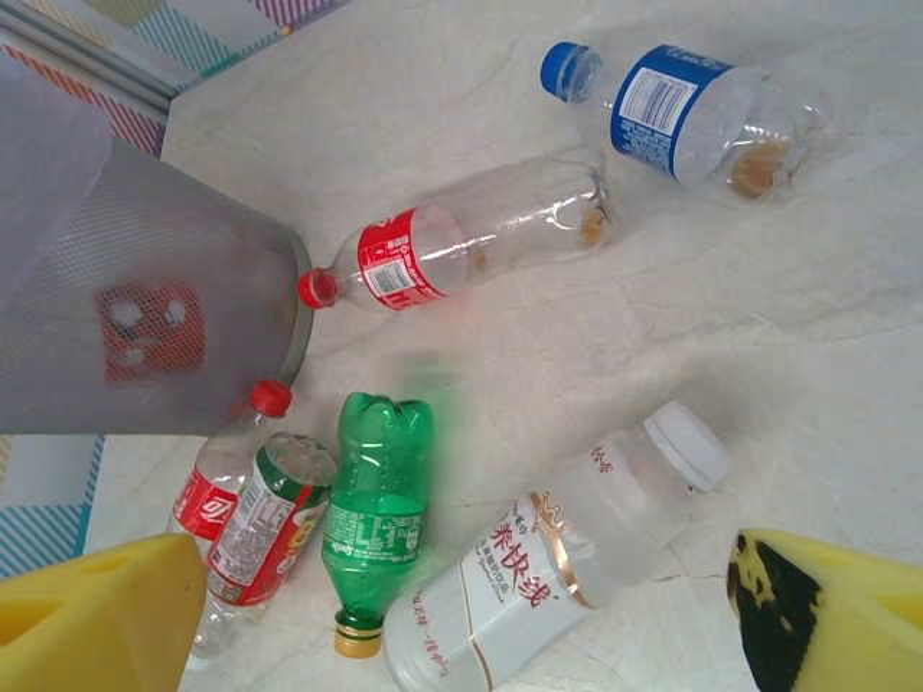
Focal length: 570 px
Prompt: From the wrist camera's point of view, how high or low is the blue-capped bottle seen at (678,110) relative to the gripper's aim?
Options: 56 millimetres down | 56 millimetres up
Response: 56 millimetres up

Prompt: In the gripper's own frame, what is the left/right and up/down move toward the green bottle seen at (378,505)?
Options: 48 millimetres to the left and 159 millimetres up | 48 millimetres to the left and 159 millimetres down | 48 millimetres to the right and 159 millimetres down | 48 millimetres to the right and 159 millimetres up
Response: 48 millimetres to the left and 159 millimetres down

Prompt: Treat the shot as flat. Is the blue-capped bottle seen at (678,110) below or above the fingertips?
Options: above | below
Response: above

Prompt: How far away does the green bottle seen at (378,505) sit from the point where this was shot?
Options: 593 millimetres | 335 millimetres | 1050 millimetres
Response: 335 millimetres

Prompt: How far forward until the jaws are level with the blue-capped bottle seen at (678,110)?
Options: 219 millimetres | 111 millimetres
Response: 219 millimetres

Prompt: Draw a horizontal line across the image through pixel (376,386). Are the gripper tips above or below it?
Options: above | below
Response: below

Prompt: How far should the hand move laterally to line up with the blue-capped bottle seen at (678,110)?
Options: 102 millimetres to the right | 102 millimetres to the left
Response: 102 millimetres to the right

